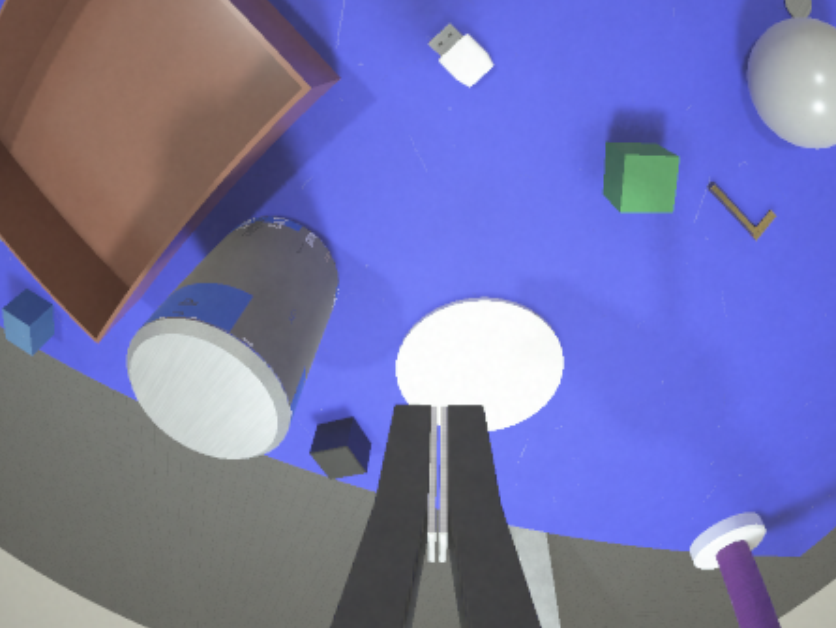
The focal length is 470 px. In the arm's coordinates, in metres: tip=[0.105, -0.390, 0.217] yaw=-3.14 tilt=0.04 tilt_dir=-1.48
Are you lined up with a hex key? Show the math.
Hex key: pixel (741, 214)
Where the gripper would land: (442, 222)
Gap right in the image ≈ 0.172 m
Gap up in the image ≈ 0.017 m
Image right, in the arm's axes = (cos(yaw), sin(yaw)) = (cos(-3.14), sin(-3.14)) = (-1.000, -0.002)
Image up, in the arm's axes = (-sin(yaw), cos(yaw)) = (0.002, -1.000)
Move = gap right × image right + gap up × image up = 0.172 × (-1.000, -0.002) + 0.017 × (0.002, -1.000) = (-0.172, -0.017) m
Goal = tip + move = (0.105, -0.390) + (-0.172, -0.017) = (-0.067, -0.407) m
Length of the move = √((-0.172)² + (-0.017)²) = 0.173 m
Lined up (within 0.02 m)? 0.173 ≥ 0.02, so no
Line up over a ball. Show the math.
Ball: pixel (808, 83)
Where the gripper would land: (442, 222)
Gap right in the image ≈ 0.157 m
Gap up in the image ≈ 0.099 m
Image right, in the arm's axes = (cos(yaw), sin(yaw)) = (cos(-3.14), sin(-3.14)) = (-1.000, -0.002)
Image up, in the arm's axes = (-sin(yaw), cos(yaw)) = (0.002, -1.000)
Move = gap right × image right + gap up × image up = 0.157 × (-1.000, -0.002) + 0.099 × (0.002, -1.000) = (-0.157, -0.099) m
Goal = tip + move = (0.105, -0.390) + (-0.157, -0.099) = (-0.052, -0.489) m
Length of the move = √((-0.157)² + (-0.099)²) = 0.186 m
Already lined up (within 0.02 m)? 0.186 ≥ 0.02, so no
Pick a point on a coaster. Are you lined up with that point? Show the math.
Coaster: pixel (480, 360)
Where the gripper would land: (442, 222)
Gap right in the image ≈ 0.025 m
Gap up in the image ≈ -0.086 m
Image right, in the arm's axes = (cos(yaw), sin(yaw)) = (cos(-3.14), sin(-3.14)) = (-1.000, -0.002)
Image up, in the arm's axes = (-sin(yaw), cos(yaw)) = (0.002, -1.000)
Move = gap right × image right + gap up × image up = 0.025 × (-1.000, -0.002) + (-0.086) × (0.002, -1.000) = (-0.025, 0.086) m
Goal = tip + move = (0.105, -0.390) + (-0.025, 0.086) = (0.080, -0.304) m
Length of the move = √((-0.025)² + 0.086²) = 0.090 m
Lined up (within 0.02 m)? 0.090 ≥ 0.02, so no
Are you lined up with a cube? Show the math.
Cube: pixel (342, 448)
Where the gripper would land: (442, 222)
Gap right in the image ≈ -0.062 m
Gap up in the image ≈ -0.143 m
Image right, in the arm's axes = (cos(yaw), sin(yaw)) = (cos(-3.14), sin(-3.14)) = (-1.000, -0.002)
Image up, in the arm's axes = (-sin(yaw), cos(yaw)) = (0.002, -1.000)
Move = gap right × image right + gap up × image up = -0.062 × (-1.000, -0.002) + (-0.143) × (0.002, -1.000) = (0.062, 0.143) m
Goal = tip + move = (0.105, -0.390) + (0.062, 0.143) = (0.167, -0.247) m
Length of the move = √(0.062² + 0.143²) = 0.156 m
Lined up (within 0.02 m)? 0.156 ≥ 0.02, so no
